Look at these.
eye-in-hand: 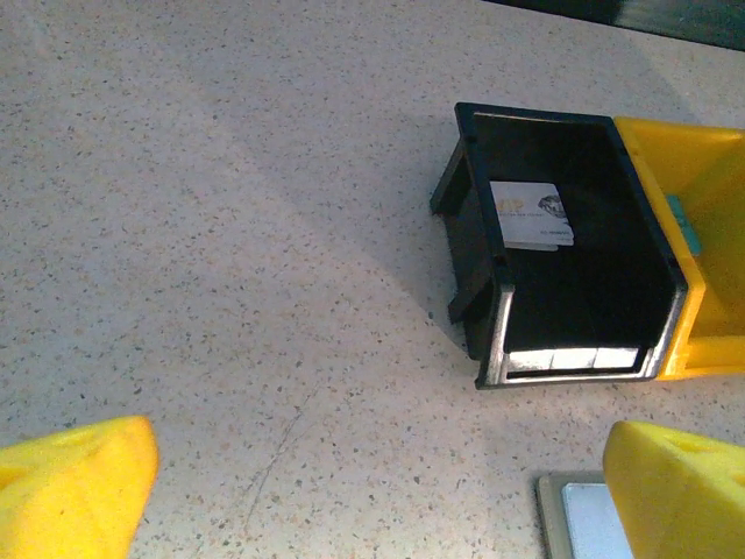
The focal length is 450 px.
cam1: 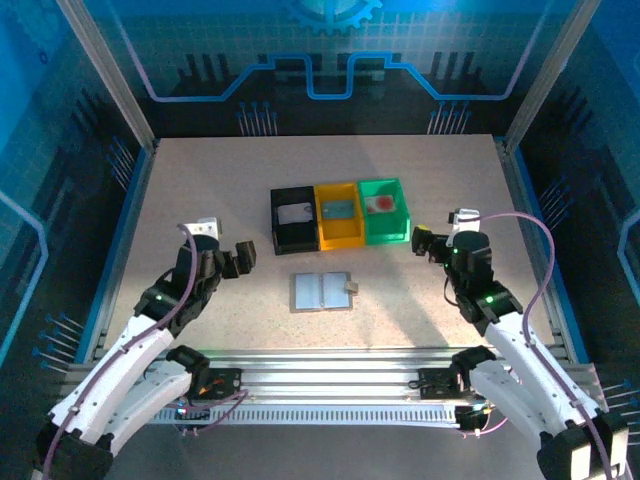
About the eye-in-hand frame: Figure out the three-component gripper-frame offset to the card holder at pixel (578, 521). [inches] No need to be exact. right 5 inches, down 7 inches, forward 4 inches
